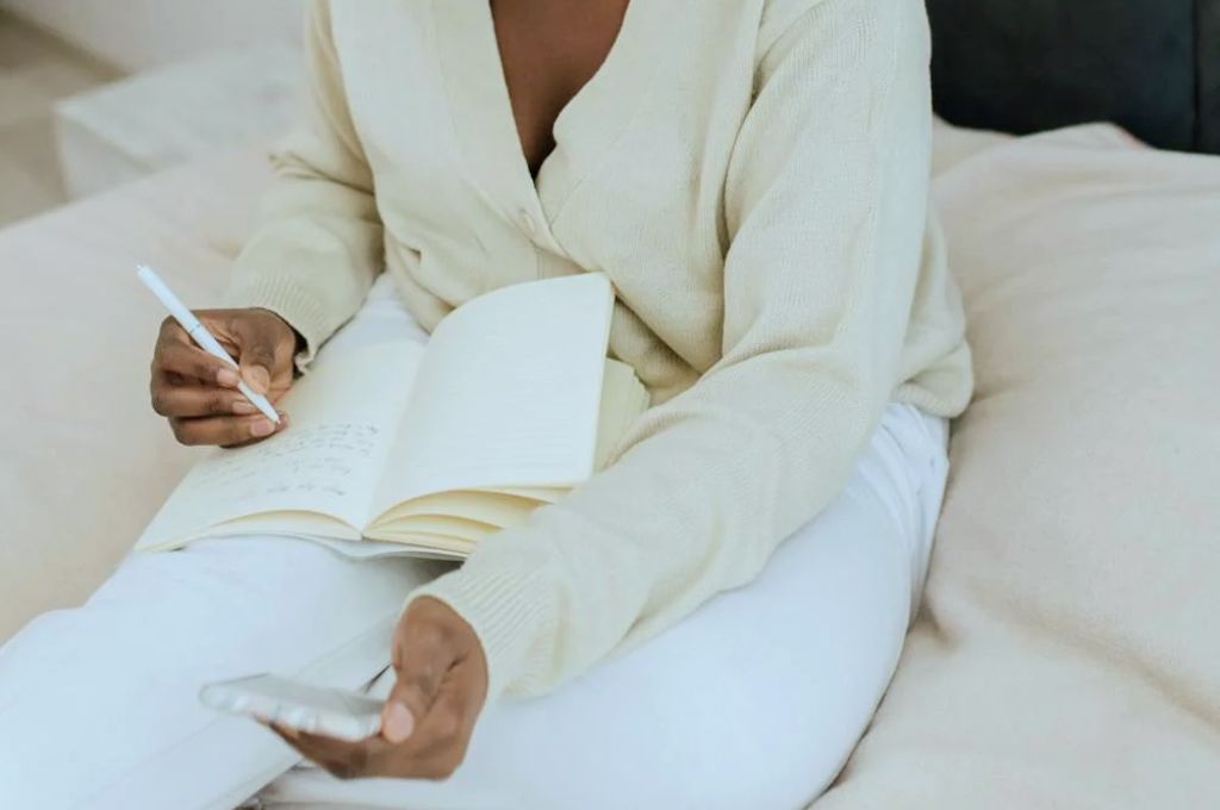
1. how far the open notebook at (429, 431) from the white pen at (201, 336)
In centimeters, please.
Around 15.8 centimeters.
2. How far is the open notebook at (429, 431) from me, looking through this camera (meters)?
Around 1.161 meters.
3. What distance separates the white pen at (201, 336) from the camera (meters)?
Around 1.198 meters.
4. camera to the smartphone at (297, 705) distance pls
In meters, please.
Around 0.874 meters.
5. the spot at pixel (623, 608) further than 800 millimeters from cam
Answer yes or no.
Yes.
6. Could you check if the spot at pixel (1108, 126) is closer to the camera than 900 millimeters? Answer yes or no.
No.
